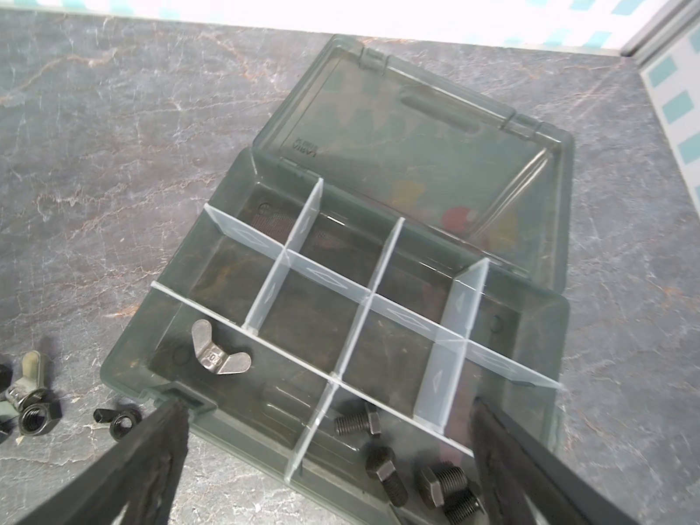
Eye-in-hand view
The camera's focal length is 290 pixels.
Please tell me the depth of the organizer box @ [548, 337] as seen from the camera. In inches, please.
10 inches
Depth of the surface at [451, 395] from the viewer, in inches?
8 inches
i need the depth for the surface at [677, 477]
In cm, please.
27 centimeters
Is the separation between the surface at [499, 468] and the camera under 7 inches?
Yes
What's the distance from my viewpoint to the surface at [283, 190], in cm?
29 centimeters
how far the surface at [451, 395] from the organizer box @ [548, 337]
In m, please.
0.11 meters
